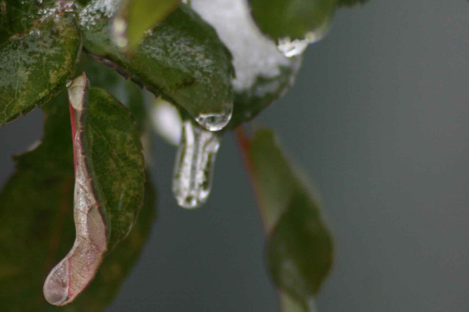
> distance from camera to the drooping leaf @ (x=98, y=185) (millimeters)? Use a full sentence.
The depth of the drooping leaf @ (x=98, y=185) is 126 mm.
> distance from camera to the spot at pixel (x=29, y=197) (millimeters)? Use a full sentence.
The depth of the spot at pixel (x=29, y=197) is 199 mm.
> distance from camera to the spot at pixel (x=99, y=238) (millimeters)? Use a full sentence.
The depth of the spot at pixel (x=99, y=238) is 124 mm.
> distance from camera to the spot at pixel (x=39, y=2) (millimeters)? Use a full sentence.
The depth of the spot at pixel (x=39, y=2) is 138 mm.
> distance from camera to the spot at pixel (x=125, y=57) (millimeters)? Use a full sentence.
The depth of the spot at pixel (x=125, y=57) is 135 mm.
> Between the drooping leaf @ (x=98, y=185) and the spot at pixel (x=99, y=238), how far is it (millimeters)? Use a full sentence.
The spot at pixel (x=99, y=238) and the drooping leaf @ (x=98, y=185) are 8 mm apart.
